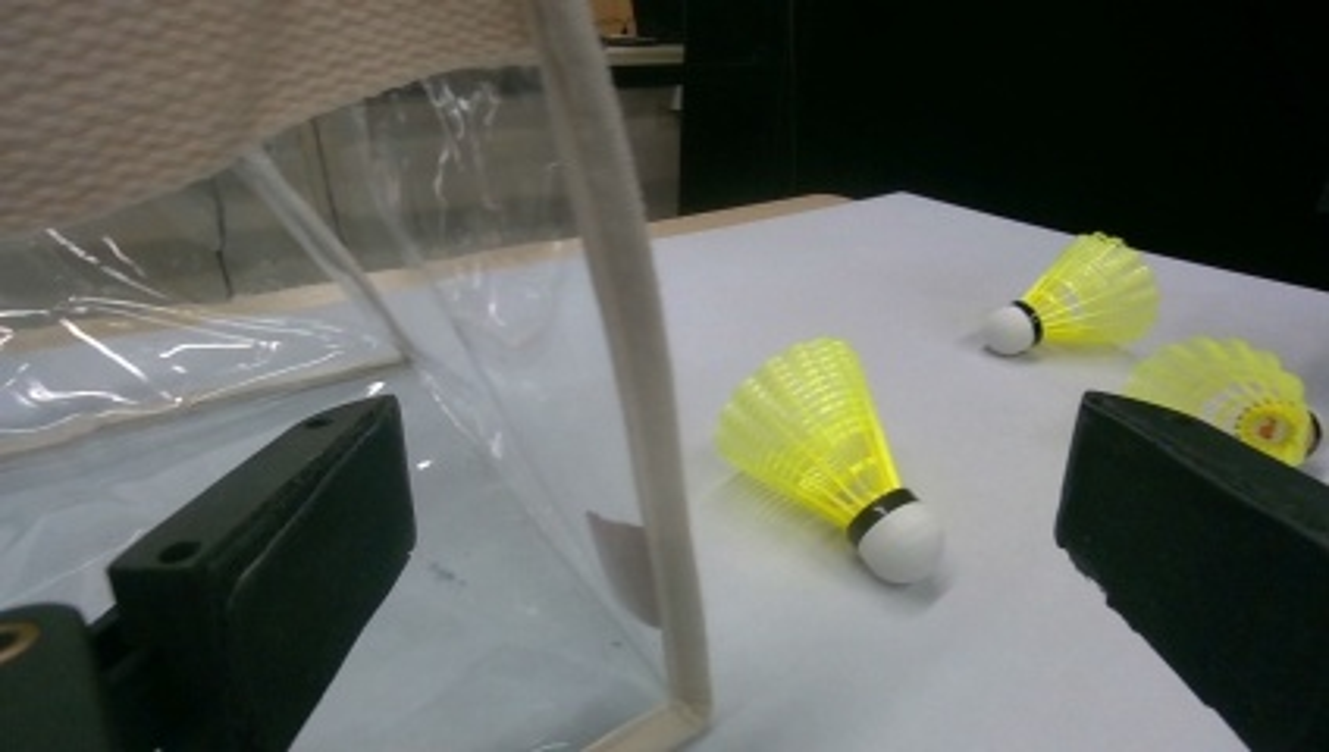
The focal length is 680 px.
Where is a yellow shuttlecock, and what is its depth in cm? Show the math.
Position in the image: (800, 433)
Edge pixels: (752, 375), (936, 517)
Span in pixels = sqrt((936 - 752)**2 + (517 - 375)**2) = 232 px
True span ~ 7.5 cm
Distance = focal length * true span / span in pixels = 680 * 7.5 / 232 = 22.0 cm
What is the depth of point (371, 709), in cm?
17.8
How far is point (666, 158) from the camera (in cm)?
161.2
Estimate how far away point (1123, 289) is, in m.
0.355
